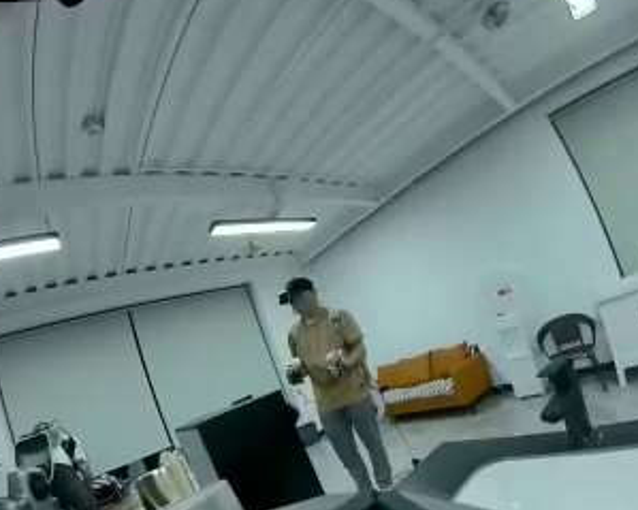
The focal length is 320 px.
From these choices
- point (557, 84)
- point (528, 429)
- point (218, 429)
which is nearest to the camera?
point (218, 429)

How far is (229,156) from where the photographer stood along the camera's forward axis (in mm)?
2759

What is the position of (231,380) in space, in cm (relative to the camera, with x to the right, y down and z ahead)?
(-126.7, 169.7, 426.2)

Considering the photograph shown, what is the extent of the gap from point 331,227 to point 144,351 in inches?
120.35

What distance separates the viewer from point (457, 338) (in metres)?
3.443

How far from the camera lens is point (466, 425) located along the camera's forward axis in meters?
2.530

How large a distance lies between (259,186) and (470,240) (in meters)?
2.254

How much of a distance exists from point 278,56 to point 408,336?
10.968 feet

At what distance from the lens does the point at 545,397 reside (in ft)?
7.584

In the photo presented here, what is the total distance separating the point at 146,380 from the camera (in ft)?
12.263

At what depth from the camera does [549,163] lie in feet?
8.869

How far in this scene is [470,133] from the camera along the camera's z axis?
10.226 ft

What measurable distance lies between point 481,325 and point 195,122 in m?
3.290

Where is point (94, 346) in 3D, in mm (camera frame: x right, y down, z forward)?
(-2812, 983, 3599)

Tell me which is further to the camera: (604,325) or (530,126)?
(530,126)

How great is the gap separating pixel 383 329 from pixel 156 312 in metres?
3.071

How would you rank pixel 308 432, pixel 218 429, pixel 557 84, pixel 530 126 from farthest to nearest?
pixel 308 432, pixel 530 126, pixel 557 84, pixel 218 429

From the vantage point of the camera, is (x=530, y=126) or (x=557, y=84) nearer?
(x=557, y=84)

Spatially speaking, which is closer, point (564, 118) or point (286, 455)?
point (286, 455)

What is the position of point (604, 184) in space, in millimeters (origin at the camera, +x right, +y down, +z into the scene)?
(2569, -811, 2347)

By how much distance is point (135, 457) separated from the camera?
3261 mm

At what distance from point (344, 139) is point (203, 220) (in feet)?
5.661

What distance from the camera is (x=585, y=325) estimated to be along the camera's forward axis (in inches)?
90.87
